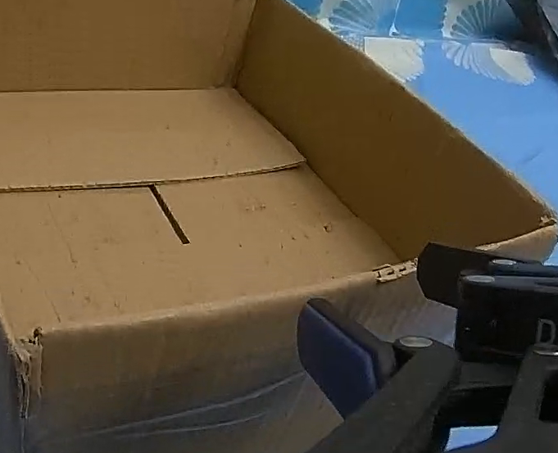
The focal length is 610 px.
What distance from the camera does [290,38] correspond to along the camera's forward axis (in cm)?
48.8

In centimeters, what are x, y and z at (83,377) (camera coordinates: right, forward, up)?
(-5.7, 17.4, -4.7)

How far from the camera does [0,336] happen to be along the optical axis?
160 mm

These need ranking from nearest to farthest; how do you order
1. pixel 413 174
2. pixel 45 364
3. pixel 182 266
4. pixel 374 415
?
pixel 374 415 < pixel 45 364 < pixel 182 266 < pixel 413 174

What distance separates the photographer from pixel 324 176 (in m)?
0.47

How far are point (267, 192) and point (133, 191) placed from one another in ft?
0.32

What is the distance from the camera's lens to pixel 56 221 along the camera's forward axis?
1.171 ft

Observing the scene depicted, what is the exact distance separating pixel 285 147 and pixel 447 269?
314 millimetres

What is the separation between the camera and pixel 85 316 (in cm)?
31.0

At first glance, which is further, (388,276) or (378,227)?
(378,227)

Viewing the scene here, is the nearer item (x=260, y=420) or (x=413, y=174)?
(x=260, y=420)

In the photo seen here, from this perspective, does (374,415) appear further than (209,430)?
No

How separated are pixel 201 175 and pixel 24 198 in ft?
0.42

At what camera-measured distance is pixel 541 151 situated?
72.6 cm

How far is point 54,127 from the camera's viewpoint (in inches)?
16.92

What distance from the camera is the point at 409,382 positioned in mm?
93

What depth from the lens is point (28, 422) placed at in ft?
0.56

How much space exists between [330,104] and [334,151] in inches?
1.41

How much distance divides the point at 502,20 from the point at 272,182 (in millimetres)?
843

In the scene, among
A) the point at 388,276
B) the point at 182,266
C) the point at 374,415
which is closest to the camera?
the point at 374,415

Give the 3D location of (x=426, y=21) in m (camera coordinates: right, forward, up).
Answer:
(0.263, 0.983, 0.337)

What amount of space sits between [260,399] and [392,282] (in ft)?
0.21

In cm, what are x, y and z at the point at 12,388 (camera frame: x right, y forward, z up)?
(-7.5, 16.2, -4.9)
